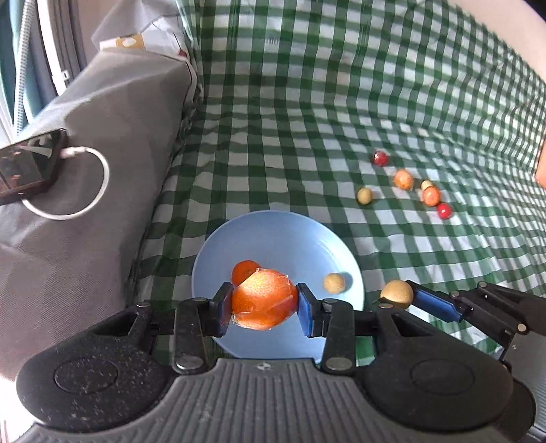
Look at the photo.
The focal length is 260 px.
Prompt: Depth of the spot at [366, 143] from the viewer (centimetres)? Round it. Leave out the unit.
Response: 51

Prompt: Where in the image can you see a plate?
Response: [273, 232]

